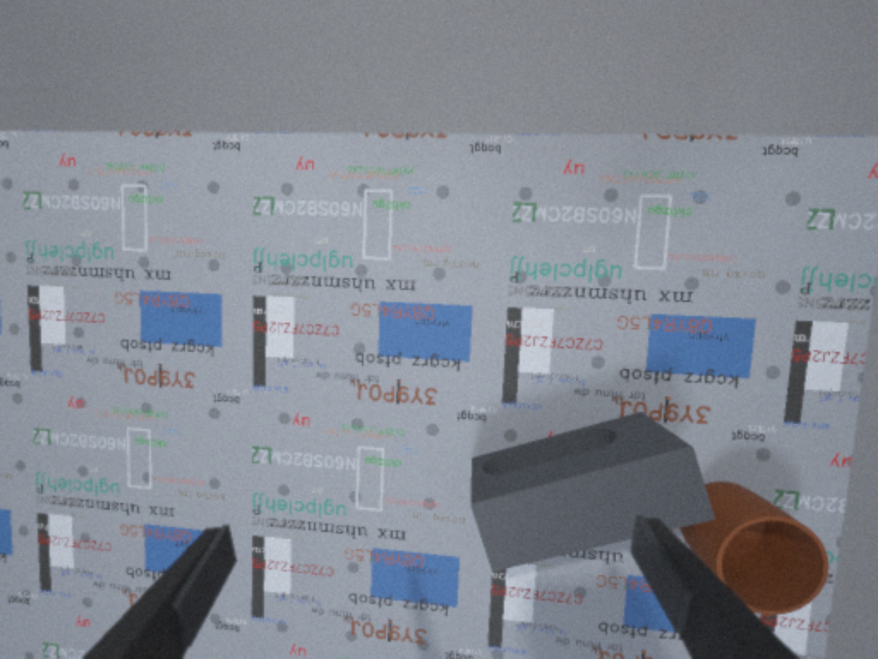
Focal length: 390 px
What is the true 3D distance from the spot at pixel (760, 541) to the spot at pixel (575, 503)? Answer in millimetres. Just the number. 147
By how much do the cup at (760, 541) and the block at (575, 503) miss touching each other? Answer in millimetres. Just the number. 24
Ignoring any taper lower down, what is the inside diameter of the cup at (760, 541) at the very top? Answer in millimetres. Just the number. 50
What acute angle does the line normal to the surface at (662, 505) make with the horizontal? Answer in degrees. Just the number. 90
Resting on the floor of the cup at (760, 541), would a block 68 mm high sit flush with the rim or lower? No.
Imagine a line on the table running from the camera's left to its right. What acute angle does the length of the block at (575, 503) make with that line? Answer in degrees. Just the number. 18
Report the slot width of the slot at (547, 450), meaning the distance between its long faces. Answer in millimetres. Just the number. 28
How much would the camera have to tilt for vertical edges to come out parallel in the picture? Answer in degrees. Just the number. 83
